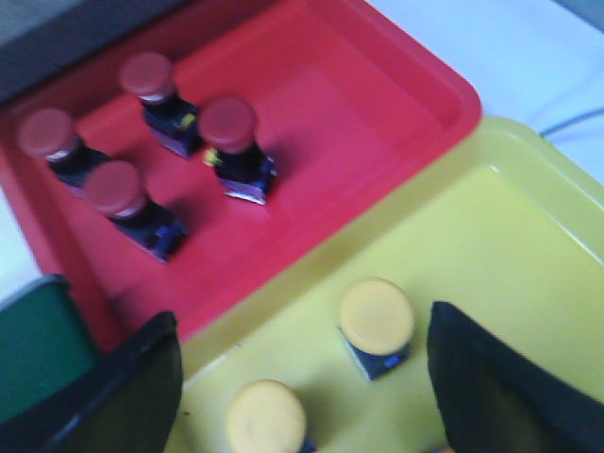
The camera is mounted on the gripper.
Question: In terms of distance from the camera, is the red tray located at (357, 108) closer or farther than the yellow button located at (376, 315)?
Answer: Farther.

Question: With respect to the image's vertical axis, is the yellow tray located at (494, 233) displaced down or up from the yellow button located at (376, 315)?
Answer: Up.

Question: Seen from the wrist camera, is moving the yellow tray located at (494, 233) toward the yellow button located at (376, 315) a move to the right or to the left?
Answer: Left.

